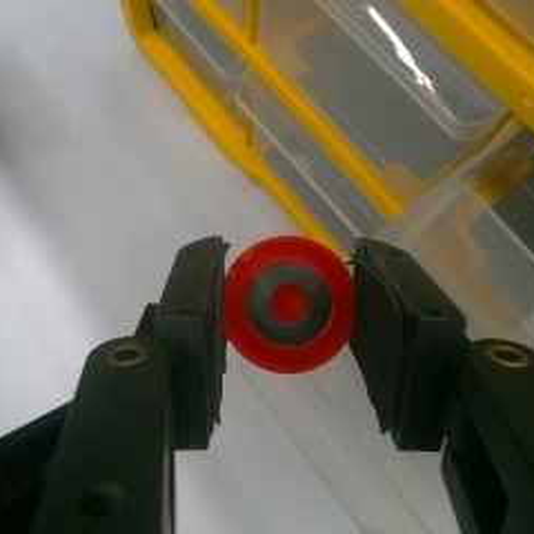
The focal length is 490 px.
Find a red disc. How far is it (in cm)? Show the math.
Position in the image: (277, 357)
Endpoints: (289, 236), (289, 372)
Apparent span = 372 - 236 = 136 px
Physical span ~ 2.4 cm
Depth = focal length * physical span / apparent span = 490 * 2.4 / 136 = 8.6 cm
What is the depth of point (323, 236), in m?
0.310
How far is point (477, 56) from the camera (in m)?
0.130
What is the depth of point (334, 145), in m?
0.226
